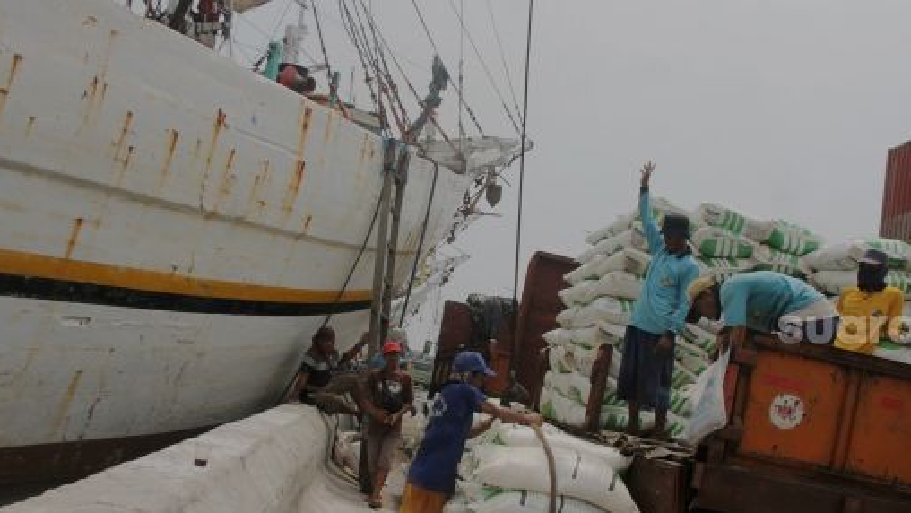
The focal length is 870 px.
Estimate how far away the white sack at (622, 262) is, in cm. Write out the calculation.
Edge pixels: (598, 263), (648, 264)
True size ≈ 33.5 cm
Size in the image = √((648 - 598)² + (264 - 263)²) = 50 px
Depth = focal length · true size / size in the image = 870 · 33.5 / 50 = 582.9 cm
